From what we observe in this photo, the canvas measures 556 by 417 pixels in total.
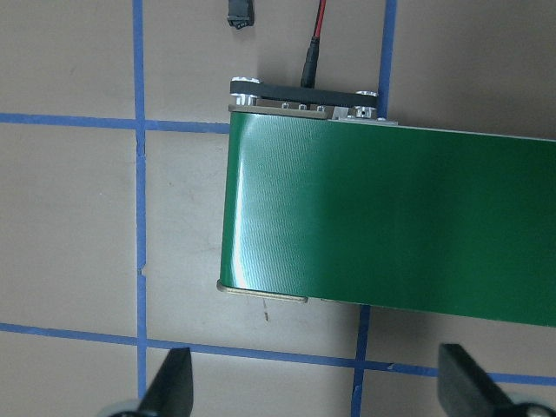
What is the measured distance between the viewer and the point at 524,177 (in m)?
0.32

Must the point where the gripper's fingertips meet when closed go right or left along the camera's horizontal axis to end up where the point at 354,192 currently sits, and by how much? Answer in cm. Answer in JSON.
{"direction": "right", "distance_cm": 4.8}

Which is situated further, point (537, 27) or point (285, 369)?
point (285, 369)

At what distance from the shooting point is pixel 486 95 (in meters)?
0.37

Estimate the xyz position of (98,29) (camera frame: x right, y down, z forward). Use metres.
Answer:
(-0.179, -0.178, 0.396)

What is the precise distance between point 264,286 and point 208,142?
15.7cm

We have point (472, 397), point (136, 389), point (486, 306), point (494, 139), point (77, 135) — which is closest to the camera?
point (472, 397)

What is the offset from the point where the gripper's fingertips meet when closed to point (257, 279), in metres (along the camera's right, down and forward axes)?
(-0.032, 0.002, 0.184)

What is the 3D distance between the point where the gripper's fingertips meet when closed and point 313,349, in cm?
28.8

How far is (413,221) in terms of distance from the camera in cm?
32.9

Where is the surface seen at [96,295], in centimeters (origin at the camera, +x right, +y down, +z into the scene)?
(-20.4, 9.5, 44.7)

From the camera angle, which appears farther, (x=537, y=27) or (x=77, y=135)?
(x=77, y=135)

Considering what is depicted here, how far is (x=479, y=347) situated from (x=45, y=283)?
0.47 meters

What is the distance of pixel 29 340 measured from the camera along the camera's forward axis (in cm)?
46.6

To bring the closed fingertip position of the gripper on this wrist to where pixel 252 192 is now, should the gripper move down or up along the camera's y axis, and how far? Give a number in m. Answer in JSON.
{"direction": "up", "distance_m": 0.072}

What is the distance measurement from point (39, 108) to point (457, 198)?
414 millimetres

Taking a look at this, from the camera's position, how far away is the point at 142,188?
1.378 feet

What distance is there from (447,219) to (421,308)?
0.08 metres

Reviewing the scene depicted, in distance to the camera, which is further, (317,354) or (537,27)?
(317,354)

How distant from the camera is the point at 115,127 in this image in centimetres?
41.2

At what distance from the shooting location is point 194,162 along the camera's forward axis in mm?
409

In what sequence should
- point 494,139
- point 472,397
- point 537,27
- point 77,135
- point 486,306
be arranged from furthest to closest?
point 77,135, point 537,27, point 486,306, point 494,139, point 472,397

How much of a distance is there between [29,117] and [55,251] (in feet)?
0.47

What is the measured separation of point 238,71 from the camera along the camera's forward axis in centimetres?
39.0

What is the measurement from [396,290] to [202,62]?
0.913 ft

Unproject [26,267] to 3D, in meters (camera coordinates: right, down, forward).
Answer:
(-0.284, 0.064, 0.450)

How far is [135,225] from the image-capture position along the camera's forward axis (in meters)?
0.43
